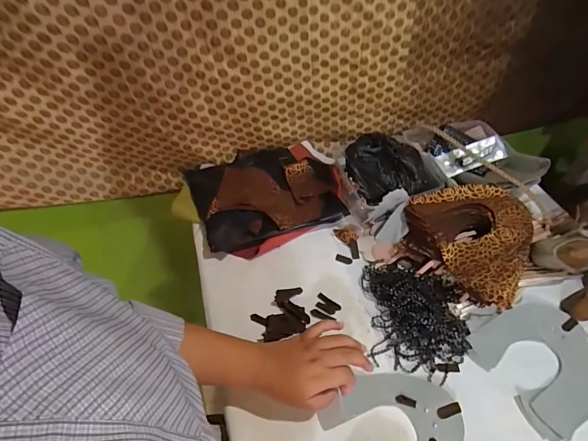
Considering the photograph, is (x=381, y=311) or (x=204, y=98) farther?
(x=204, y=98)

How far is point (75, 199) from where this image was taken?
737 millimetres

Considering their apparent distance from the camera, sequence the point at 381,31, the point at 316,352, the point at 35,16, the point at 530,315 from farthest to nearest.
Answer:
1. the point at 381,31
2. the point at 530,315
3. the point at 35,16
4. the point at 316,352

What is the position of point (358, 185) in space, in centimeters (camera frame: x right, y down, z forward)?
(11.1, -5.9, 63.4)

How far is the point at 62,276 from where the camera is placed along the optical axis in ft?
0.781

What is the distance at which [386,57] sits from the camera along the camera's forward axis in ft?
2.137

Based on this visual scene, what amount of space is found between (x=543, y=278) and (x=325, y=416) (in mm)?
415

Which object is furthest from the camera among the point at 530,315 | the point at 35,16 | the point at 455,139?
the point at 455,139

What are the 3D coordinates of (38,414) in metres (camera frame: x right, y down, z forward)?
(-0.112, 0.085, 0.162)

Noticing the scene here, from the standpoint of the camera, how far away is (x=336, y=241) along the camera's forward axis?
2.085 ft

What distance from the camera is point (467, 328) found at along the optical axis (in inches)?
21.16

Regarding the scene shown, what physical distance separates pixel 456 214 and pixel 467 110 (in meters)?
0.346

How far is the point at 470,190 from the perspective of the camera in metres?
0.607

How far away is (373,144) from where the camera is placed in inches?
25.34

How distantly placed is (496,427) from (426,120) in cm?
58.8

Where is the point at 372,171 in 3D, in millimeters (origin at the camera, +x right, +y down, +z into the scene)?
(136, -85, 636)

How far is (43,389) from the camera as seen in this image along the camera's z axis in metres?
0.170

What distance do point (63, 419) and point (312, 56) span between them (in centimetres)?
60.4

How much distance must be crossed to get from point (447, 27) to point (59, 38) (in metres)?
0.608

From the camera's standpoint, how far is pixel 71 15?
1.614ft

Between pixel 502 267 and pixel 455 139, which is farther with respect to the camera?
pixel 455 139

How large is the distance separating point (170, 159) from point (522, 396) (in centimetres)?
70.5

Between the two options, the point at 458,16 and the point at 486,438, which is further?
the point at 458,16
